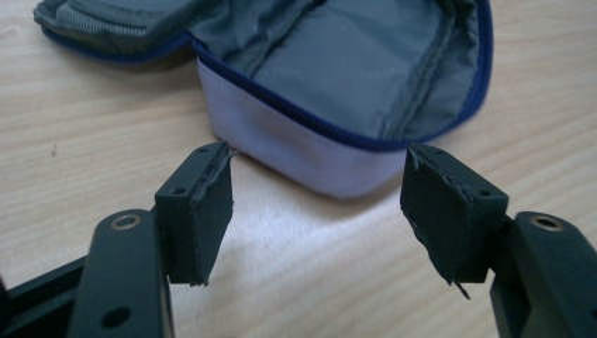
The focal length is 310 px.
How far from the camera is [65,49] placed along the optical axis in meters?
0.175

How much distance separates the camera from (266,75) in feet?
0.590

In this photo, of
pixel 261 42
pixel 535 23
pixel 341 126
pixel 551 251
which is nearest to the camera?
pixel 551 251

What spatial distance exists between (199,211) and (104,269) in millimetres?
23

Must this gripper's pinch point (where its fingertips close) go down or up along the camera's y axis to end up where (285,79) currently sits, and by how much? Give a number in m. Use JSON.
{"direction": "up", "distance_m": 0.048}

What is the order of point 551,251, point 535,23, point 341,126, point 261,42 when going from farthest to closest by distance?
1. point 535,23
2. point 261,42
3. point 341,126
4. point 551,251

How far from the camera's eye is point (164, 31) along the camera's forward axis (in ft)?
0.535

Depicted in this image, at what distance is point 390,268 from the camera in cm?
14.4

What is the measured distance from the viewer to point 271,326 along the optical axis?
0.124 meters

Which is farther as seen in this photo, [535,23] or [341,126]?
[535,23]

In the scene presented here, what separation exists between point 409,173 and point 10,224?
159 mm

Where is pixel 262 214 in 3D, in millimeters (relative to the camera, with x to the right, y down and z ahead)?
(-17, 22, 146)

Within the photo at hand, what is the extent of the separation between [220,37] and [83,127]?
8.7cm

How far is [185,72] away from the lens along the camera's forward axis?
18.1 cm

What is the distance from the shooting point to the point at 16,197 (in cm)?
13.1

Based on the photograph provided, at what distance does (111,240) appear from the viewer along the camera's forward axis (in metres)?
0.066

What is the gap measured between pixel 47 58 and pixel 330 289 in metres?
0.196

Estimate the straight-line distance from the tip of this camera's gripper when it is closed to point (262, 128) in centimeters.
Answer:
4.4

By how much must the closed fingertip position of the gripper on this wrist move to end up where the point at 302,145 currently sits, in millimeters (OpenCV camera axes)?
(-3, -6, 30)

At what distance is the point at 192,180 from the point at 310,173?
0.074 m

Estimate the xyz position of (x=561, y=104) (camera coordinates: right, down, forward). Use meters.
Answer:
(0.197, -0.048, 0.227)

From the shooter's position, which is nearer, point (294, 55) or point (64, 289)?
point (64, 289)

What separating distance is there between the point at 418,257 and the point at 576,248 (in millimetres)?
91

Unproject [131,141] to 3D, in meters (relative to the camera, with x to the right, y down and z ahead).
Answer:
(-0.084, -0.014, 0.154)

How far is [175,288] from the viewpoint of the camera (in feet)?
0.408

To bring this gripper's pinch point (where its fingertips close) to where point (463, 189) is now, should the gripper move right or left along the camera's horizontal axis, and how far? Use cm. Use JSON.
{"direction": "right", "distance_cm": 3.6}

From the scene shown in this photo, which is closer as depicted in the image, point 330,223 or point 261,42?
point 330,223
